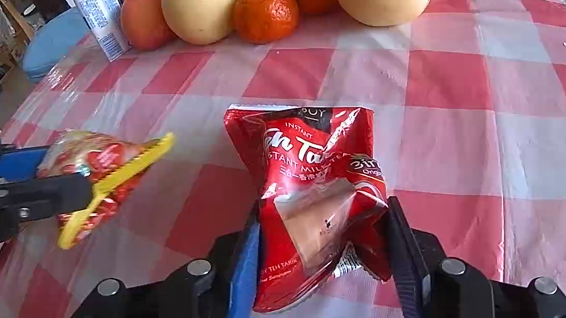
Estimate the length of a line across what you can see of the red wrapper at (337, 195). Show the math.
True span: about 4.8 cm
Edge pixels: (257, 208), (385, 188)
Span in the image = sqrt((385 - 257)^2 + (208 - 188)^2) = 130 px
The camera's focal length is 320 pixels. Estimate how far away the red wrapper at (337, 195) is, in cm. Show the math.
Depth = focal length * true span / span in the image = 320 * 4.8 / 130 = 11.8 cm
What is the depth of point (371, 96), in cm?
19.4
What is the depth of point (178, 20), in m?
0.247
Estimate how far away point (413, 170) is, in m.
0.154
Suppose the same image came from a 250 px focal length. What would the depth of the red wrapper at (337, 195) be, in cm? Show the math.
Depth = focal length * true span / span in the image = 250 * 4.8 / 130 = 9.2 cm
